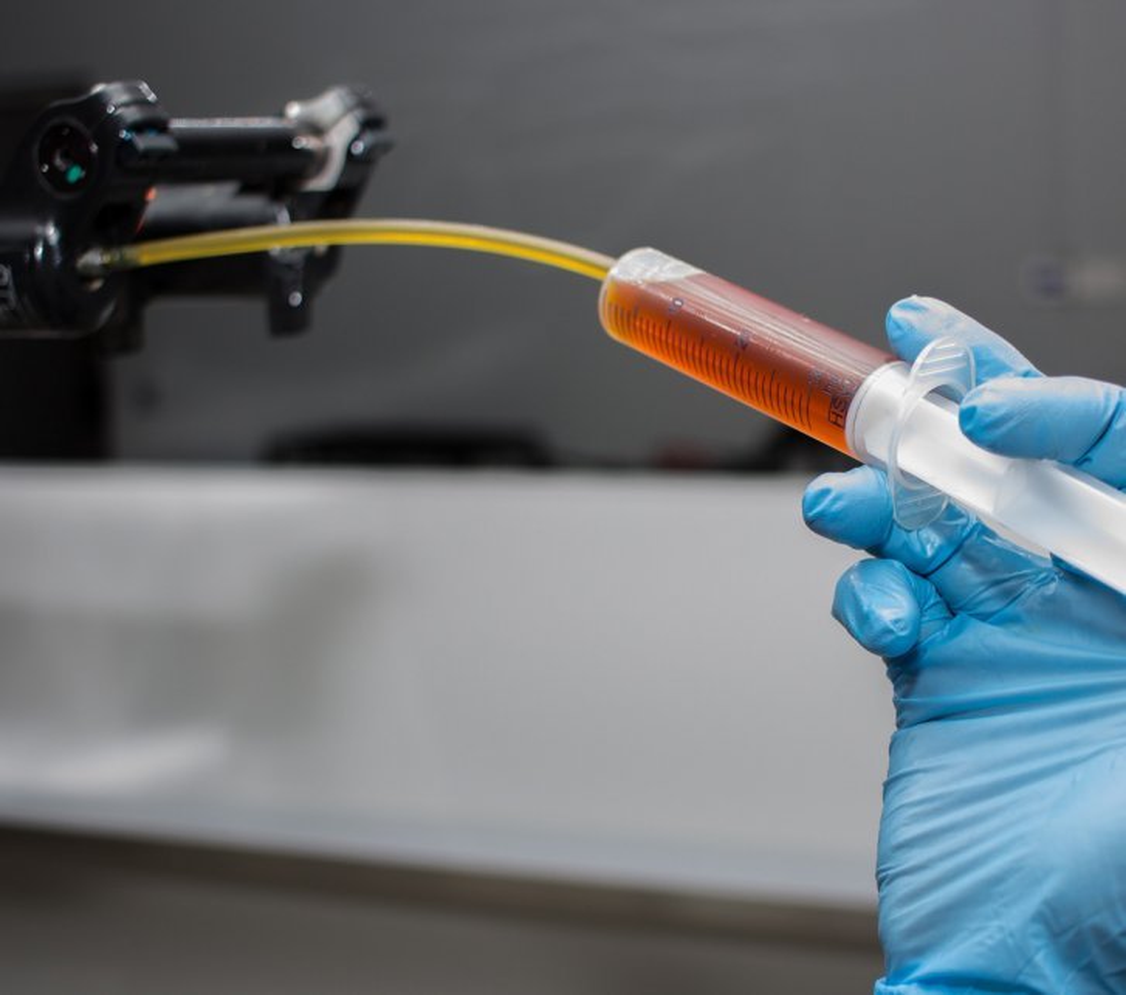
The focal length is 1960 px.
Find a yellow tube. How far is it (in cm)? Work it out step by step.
Pixel: (349, 237)
Edge pixels: (84, 256), (604, 256)
Span in pixels = 604 - 84 = 520 px
Physical span ≈ 14.7 cm
Depth = focal length × physical span / span in pixels = 1960 × 14.7 / 520 = 55.4 cm
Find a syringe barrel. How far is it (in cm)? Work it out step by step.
Pixel: (738, 341)
Edge pixels: (604, 282), (852, 397)
Span in pixels = √((852 - 604)² + (397 - 282)²) = 273 px
Physical span ≈ 7.3 cm
Depth = focal length × physical span / span in pixels = 1960 × 7.3 / 273 = 52.4 cm
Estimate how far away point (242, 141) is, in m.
0.582
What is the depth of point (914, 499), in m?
0.504
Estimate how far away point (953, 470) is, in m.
0.494
